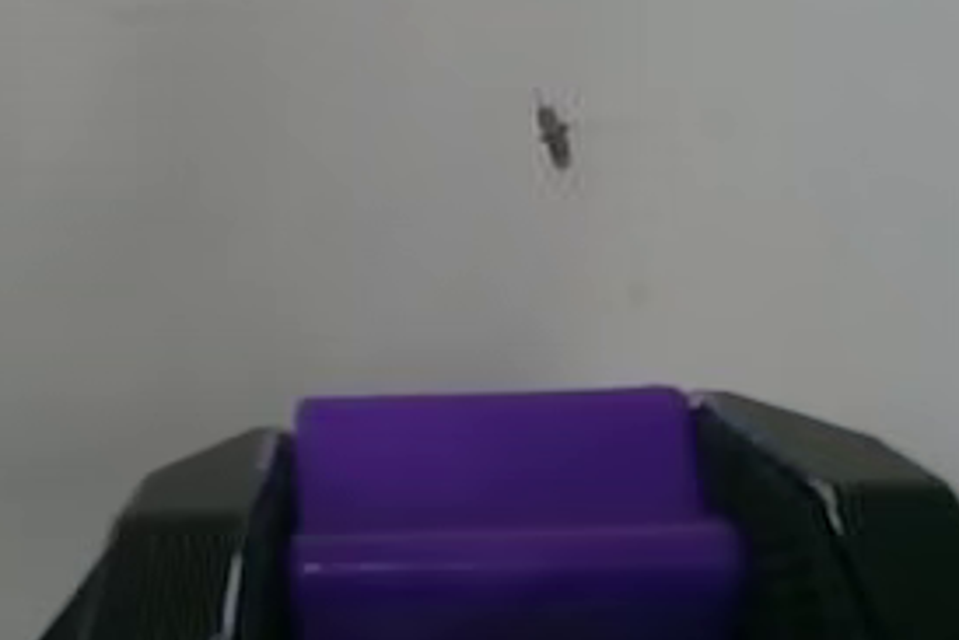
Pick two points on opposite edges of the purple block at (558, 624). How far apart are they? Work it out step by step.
Physical span ~ 2.6 cm
Endpoints: (295, 628), (733, 623)
Span in pixels = sqrt((733 - 295)**2 + (628 - 623)**2) = 438 px
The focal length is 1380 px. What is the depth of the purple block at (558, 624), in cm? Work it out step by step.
Depth = focal length * physical span / span in pixels = 1380 * 2.6 / 438 = 8.2 cm
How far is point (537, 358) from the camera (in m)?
0.12
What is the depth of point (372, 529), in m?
0.08
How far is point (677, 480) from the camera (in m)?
0.09
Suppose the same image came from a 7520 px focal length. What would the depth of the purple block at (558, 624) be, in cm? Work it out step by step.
Depth = focal length * physical span / span in pixels = 7520 * 2.6 / 438 = 44.6 cm
